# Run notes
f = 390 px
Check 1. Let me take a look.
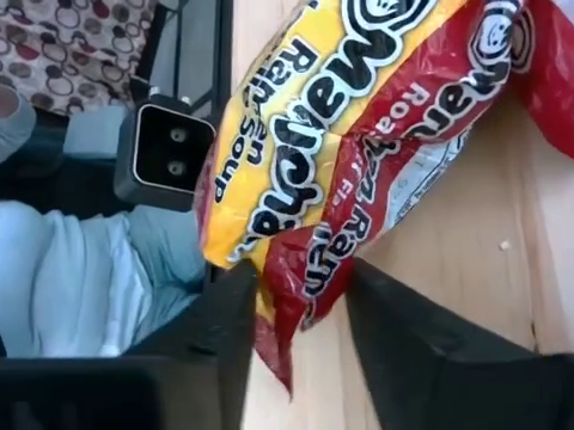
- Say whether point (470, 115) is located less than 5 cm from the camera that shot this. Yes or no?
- no
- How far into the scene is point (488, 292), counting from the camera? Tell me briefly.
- Close to 10.7 cm.
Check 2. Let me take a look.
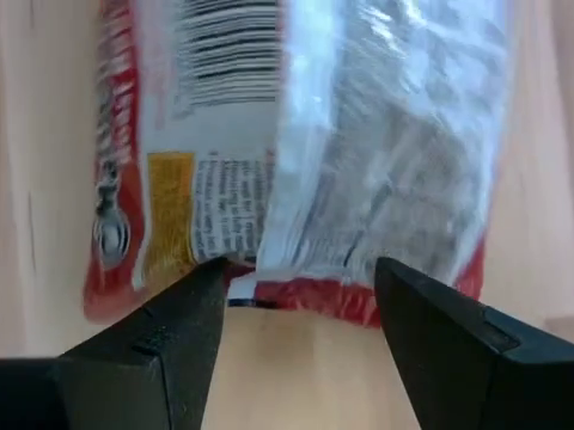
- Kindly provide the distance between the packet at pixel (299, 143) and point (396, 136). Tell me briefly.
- It comes to 2.6 cm.
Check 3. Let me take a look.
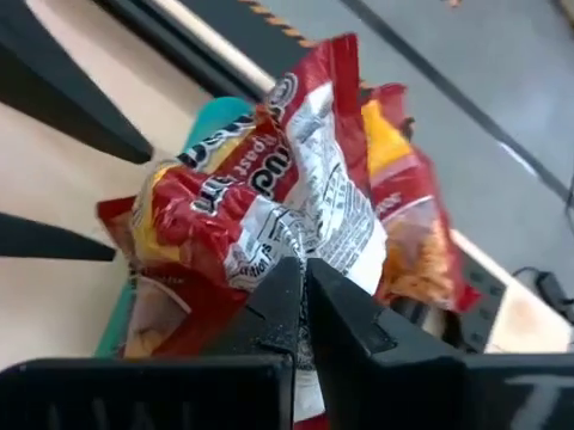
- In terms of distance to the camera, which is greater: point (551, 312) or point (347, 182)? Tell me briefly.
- That's point (551, 312).
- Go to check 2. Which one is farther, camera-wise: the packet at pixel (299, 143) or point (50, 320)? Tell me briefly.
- My answer is point (50, 320).
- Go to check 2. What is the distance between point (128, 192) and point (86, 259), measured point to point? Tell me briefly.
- About 3.6 cm.
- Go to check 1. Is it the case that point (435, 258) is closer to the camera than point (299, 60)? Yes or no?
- no
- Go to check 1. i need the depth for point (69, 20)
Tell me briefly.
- 210.4 cm, roughly.
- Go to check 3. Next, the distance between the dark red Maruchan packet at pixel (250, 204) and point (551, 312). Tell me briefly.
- Approximately 35.7 cm.
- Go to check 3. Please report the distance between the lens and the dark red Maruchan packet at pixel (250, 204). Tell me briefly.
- Close to 11.4 cm.
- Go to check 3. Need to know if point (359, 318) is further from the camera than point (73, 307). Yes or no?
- no
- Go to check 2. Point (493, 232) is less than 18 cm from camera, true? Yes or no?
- yes
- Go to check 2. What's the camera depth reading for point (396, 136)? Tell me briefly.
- It's roughly 9.8 cm from the lens.
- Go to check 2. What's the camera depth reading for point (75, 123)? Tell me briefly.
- 11.8 cm.
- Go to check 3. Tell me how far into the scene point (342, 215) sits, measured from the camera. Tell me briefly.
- Looks like 12.4 cm.
